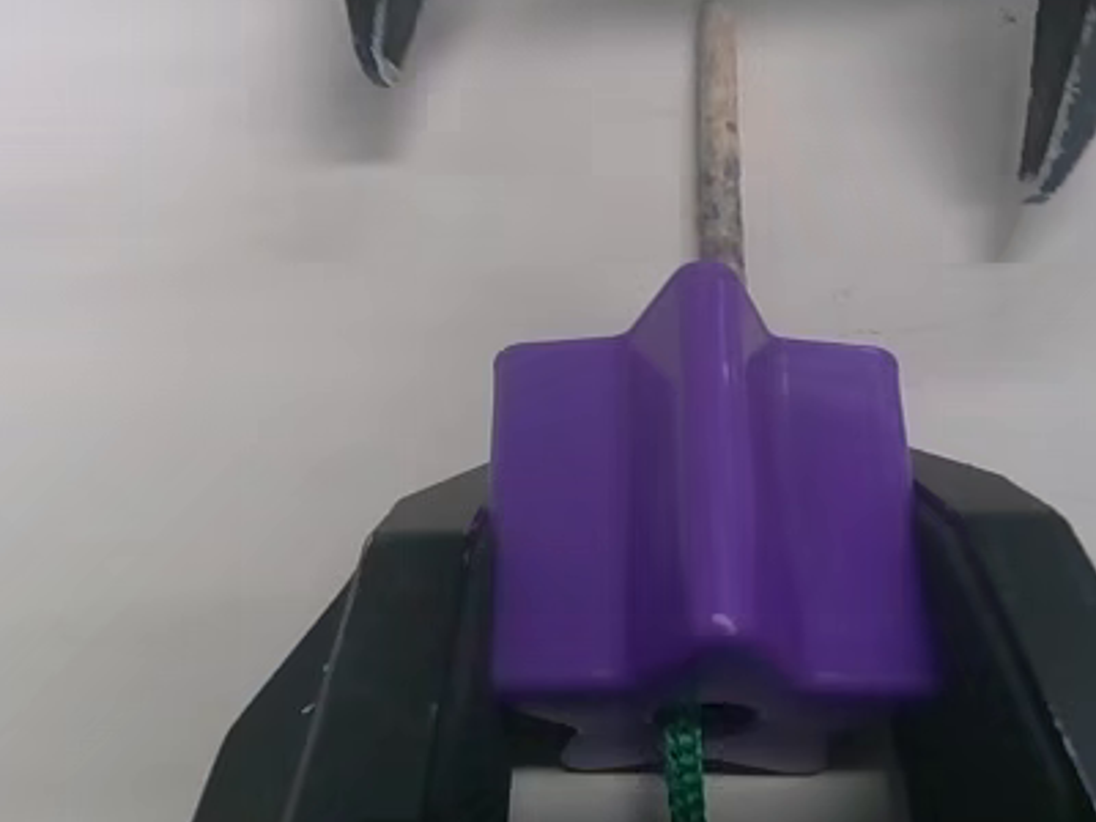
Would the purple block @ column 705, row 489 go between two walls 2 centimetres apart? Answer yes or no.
no
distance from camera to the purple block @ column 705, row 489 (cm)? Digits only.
7.1
